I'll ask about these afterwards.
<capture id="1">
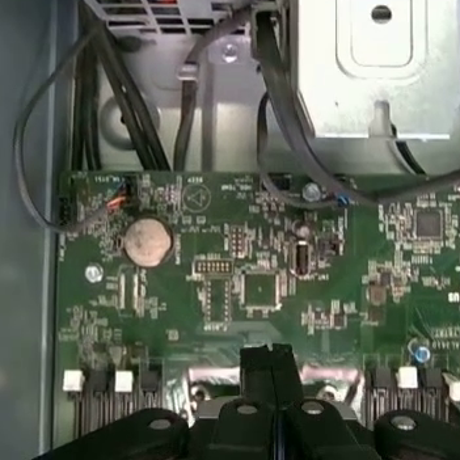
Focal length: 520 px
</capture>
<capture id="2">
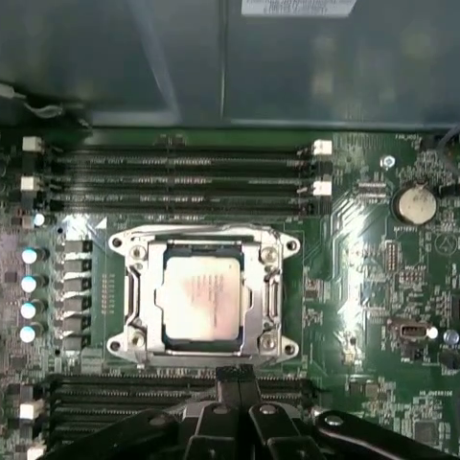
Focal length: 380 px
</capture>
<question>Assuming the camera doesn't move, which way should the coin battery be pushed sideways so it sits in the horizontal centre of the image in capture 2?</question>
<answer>left</answer>
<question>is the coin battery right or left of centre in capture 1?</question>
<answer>left</answer>
